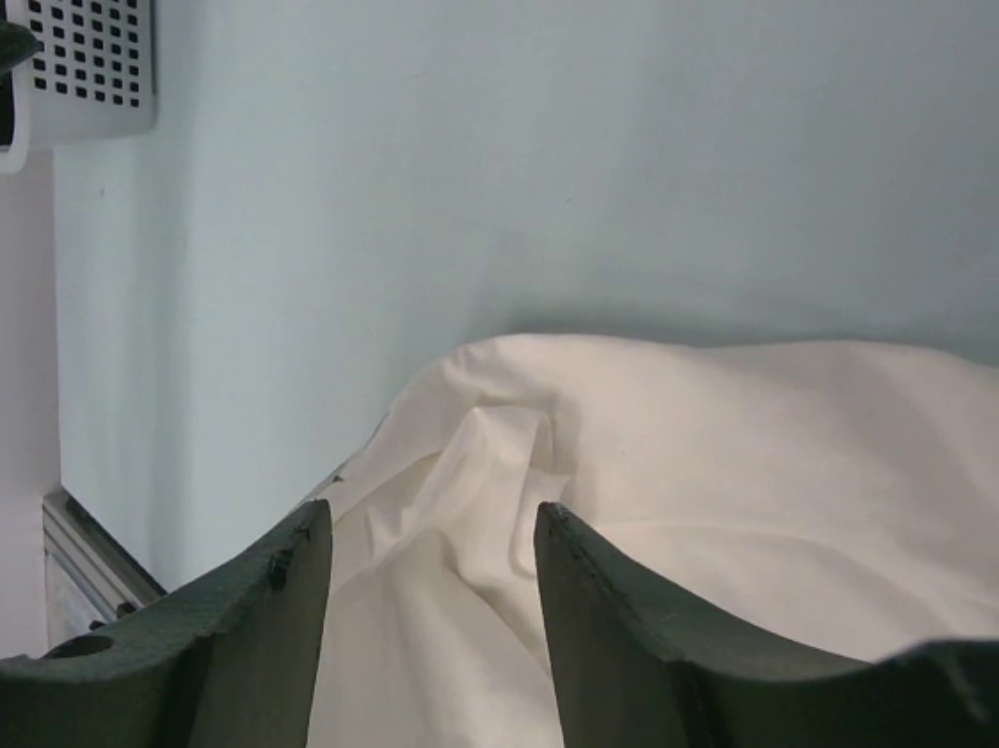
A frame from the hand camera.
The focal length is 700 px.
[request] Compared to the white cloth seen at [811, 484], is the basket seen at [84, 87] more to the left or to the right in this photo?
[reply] left
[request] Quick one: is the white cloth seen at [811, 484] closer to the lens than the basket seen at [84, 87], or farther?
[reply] closer
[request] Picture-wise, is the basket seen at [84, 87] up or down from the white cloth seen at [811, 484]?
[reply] up
